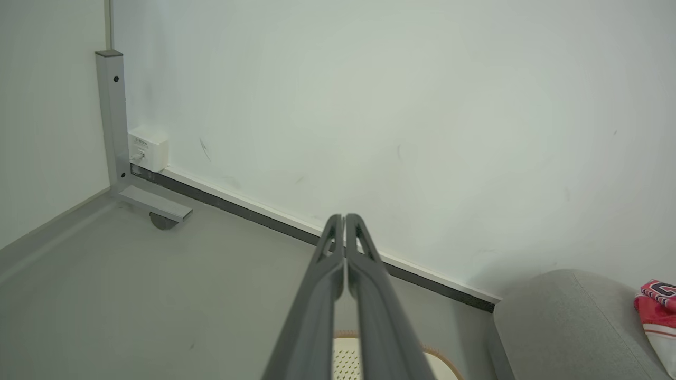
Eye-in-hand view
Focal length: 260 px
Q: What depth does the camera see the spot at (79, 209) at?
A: around 55.5 cm
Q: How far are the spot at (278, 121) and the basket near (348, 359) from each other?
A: around 52.7 cm
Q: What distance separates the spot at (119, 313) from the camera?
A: around 46.3 cm
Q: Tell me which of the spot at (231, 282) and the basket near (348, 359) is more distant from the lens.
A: the spot at (231, 282)
